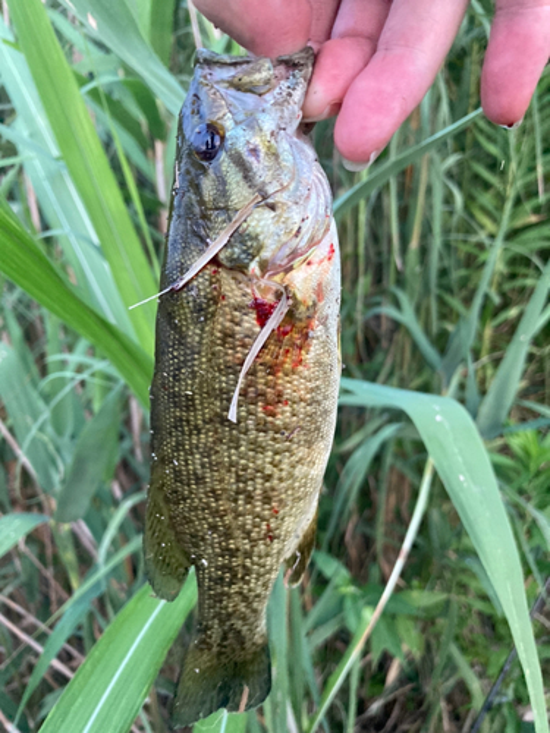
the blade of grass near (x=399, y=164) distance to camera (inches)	9.8
